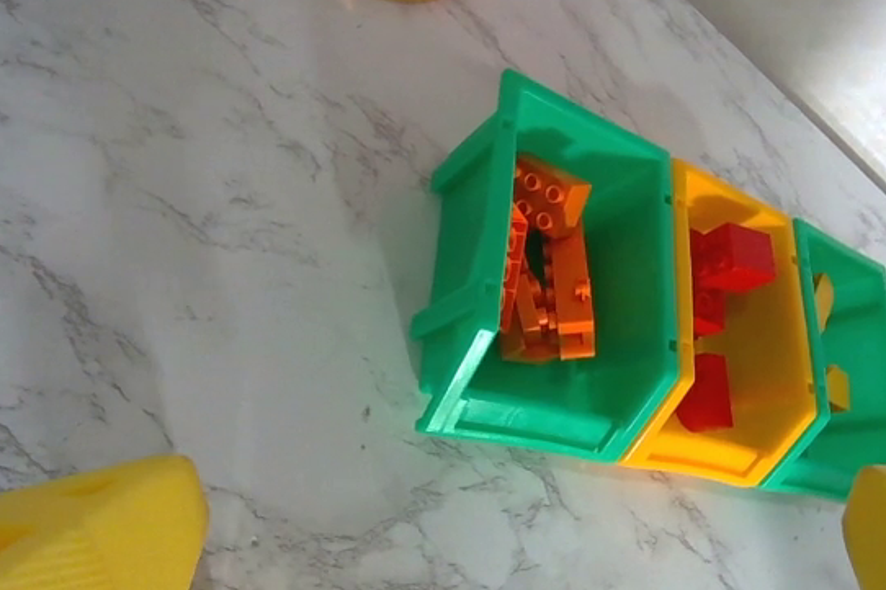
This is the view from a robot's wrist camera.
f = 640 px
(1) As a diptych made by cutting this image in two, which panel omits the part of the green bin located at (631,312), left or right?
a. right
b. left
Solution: b. left
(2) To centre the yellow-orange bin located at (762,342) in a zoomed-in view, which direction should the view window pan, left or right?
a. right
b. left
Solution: a. right
